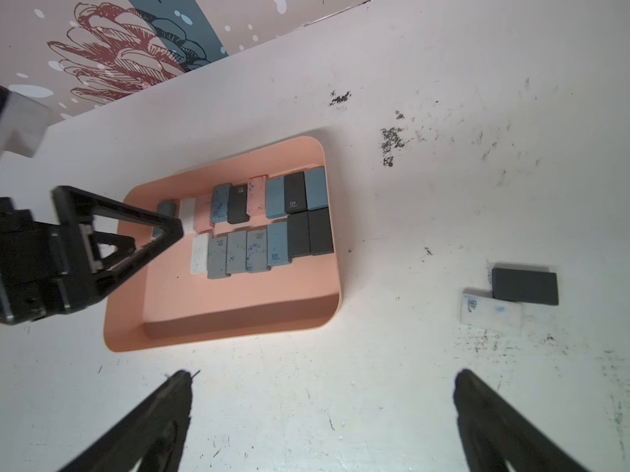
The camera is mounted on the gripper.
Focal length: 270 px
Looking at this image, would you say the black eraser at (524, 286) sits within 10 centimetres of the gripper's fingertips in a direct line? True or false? false
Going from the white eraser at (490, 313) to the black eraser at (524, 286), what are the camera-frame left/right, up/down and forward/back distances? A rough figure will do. 3 centimetres right; 2 centimetres up; 0 centimetres back
